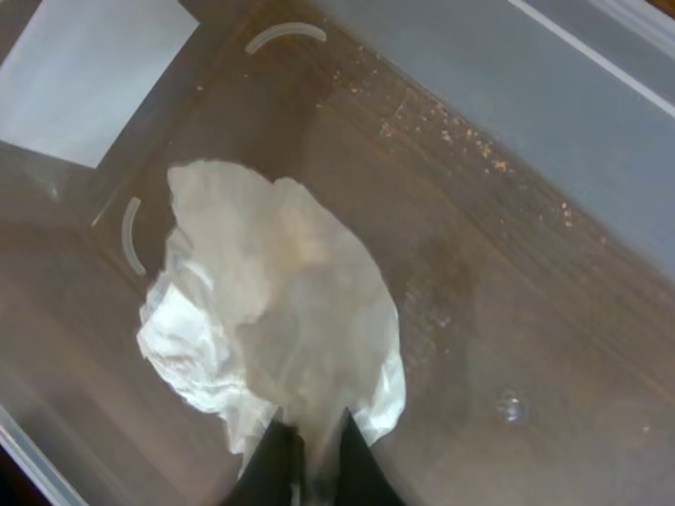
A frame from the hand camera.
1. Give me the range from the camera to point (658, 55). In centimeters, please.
The depth is 10.8 centimeters.
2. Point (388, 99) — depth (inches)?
Somewhere near 8.0 inches.
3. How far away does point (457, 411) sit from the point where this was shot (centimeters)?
Roughly 19.8 centimeters.
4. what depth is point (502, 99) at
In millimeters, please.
161 millimeters, roughly.
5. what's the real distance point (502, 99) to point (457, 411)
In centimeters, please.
Straight line: 12.7 centimeters.
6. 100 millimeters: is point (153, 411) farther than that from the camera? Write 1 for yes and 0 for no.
1
